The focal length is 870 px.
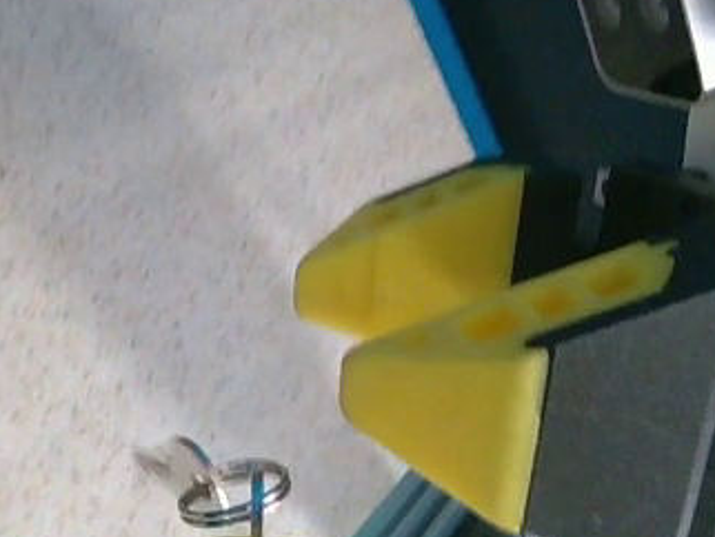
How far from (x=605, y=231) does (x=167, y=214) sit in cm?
25.8

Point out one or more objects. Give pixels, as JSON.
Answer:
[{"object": "key", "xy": [256, 515]}]

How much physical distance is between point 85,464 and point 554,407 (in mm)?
261

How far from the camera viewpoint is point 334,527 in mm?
467

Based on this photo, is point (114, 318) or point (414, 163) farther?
point (414, 163)

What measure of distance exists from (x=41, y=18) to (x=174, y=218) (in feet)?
0.373

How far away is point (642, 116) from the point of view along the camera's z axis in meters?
0.673

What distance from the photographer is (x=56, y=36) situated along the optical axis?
393 millimetres

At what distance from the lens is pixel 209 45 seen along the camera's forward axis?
1.558ft

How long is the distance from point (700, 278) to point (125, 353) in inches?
11.21

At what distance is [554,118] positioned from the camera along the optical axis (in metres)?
0.706

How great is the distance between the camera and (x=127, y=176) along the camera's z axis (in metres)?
0.408

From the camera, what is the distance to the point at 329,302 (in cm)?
21.7

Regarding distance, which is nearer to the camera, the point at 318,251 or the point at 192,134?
the point at 318,251

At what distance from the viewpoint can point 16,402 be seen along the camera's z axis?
337mm

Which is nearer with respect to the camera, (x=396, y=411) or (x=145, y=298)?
(x=396, y=411)

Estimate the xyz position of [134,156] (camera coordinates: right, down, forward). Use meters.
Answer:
(-0.110, -0.055, 0.415)

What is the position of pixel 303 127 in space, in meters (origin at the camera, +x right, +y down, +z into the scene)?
(-0.034, -0.085, 0.525)
